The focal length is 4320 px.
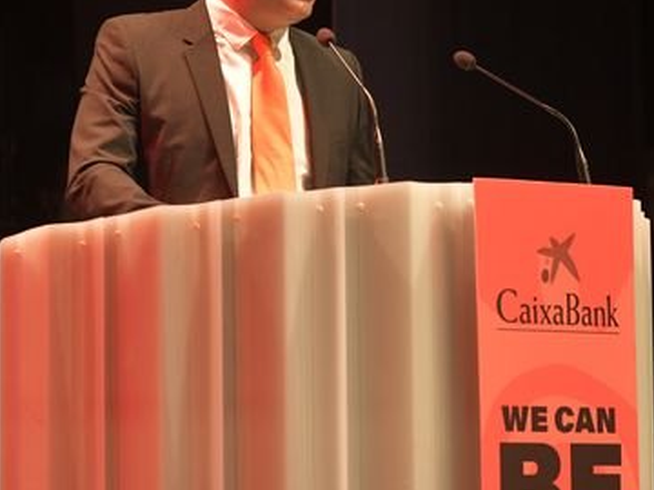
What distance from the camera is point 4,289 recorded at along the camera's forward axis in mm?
6102

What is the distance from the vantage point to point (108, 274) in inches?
223

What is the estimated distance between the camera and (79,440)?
18.9 ft

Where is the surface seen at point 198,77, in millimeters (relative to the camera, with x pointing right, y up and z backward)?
(-201, 264, -6781)

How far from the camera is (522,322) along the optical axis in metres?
5.23

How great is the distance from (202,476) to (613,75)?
5339 millimetres

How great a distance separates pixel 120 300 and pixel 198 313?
208mm

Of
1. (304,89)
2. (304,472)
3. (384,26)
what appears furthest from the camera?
(384,26)

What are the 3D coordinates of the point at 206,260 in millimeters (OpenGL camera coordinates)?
(-152, -19, -5425)

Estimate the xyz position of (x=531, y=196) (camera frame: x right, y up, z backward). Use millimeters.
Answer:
(250, 59, -5279)

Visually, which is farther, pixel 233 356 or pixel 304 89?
pixel 304 89

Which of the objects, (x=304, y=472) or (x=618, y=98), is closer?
(x=304, y=472)

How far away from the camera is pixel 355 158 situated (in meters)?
7.00

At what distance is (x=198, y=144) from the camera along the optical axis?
6.70 m

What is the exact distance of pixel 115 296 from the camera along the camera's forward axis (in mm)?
5649

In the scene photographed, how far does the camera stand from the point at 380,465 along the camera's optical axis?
17.1ft

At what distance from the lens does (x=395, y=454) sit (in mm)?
5186

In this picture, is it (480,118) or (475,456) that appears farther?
(480,118)

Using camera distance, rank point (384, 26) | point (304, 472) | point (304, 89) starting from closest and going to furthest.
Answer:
point (304, 472) → point (304, 89) → point (384, 26)

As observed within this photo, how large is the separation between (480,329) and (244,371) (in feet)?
1.09

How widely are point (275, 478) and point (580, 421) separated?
40 cm

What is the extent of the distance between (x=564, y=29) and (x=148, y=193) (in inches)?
154

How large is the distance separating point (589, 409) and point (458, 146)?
511 cm
